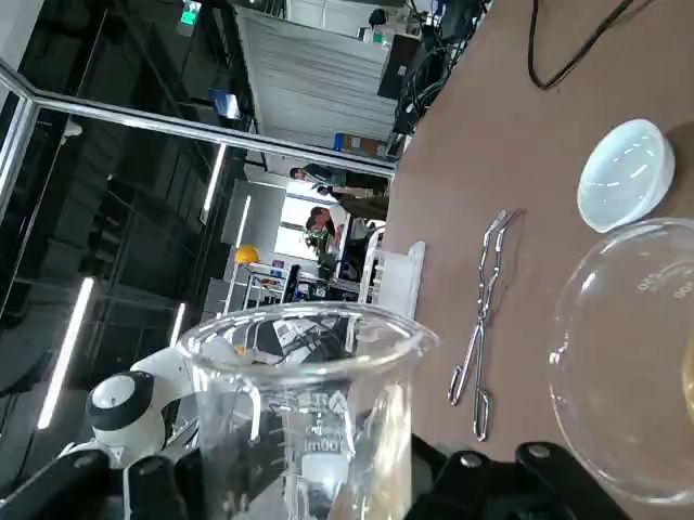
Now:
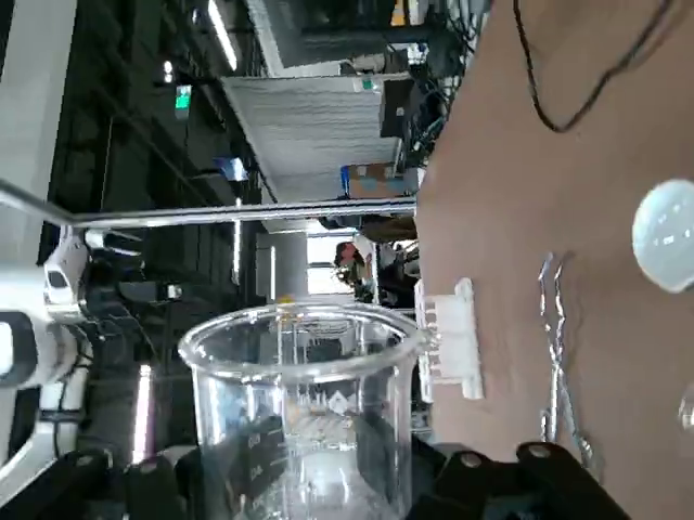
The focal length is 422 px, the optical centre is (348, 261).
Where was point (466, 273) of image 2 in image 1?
[423, 237]
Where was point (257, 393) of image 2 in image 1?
moved
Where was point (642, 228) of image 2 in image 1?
[591, 171]
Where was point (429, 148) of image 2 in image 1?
[421, 113]
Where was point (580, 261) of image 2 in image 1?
[527, 219]
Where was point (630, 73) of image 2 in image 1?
[625, 22]
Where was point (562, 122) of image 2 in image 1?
[548, 79]
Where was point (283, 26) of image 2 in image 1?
out of view
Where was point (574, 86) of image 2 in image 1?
[569, 40]
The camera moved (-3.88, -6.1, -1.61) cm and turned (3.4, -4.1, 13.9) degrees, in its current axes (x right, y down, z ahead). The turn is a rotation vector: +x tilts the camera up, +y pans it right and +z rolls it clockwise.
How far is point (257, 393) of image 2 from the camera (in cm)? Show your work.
Match in image 1: it moved, so can't triangulate
Estimated depth ~ 9.5 cm
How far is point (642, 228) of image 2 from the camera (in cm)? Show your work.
Match in image 1: (591, 171)
Lens distortion: small
Without the rotation = (591, 171) rotated by (-3.4, 4.1, -13.9) degrees = (601, 133)
Disparity in y = 133 - 228 = -95 px
Pixels from centre = 133 - 261 = -128 px
Depth = (focal length * move down - pixels from centre * move ahead) / disparity = (422 * (-6.1) - (-128) * (-1.61)) / (-95) = (-2574.2 - 206.08) / (-95) = -2780.28 / (-95) = 29.3 cm
